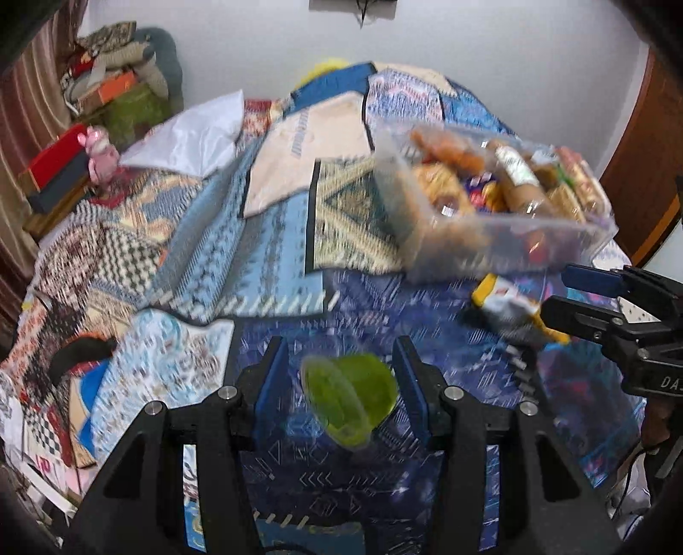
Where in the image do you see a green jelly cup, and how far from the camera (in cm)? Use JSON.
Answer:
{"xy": [348, 399], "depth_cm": 11.0}

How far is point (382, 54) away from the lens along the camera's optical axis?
95.5 centimetres

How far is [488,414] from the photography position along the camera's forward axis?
0.211 ft

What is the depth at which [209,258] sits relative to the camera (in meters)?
0.229

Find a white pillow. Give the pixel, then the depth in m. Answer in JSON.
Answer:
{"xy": [192, 137], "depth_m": 0.600}

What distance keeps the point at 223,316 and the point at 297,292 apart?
60mm

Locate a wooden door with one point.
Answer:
(640, 179)

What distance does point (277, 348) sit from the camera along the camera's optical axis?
103mm

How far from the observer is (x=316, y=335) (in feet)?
0.565

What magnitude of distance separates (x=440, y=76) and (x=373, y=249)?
639 millimetres

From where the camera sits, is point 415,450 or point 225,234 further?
point 225,234

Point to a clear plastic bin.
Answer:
(504, 250)

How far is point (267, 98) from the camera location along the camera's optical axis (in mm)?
1155

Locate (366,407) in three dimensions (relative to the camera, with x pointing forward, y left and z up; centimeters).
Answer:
(11.2, -1.1, -6.2)

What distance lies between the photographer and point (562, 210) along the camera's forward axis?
17.4 cm

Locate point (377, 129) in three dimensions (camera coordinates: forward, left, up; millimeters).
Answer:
(222, -33, 140)

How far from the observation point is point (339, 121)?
37.5cm

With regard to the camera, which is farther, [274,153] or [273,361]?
[274,153]

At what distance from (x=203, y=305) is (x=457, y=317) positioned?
202 mm

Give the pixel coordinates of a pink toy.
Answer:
[100, 150]

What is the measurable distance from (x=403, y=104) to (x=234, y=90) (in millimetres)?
1191

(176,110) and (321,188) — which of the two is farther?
(176,110)
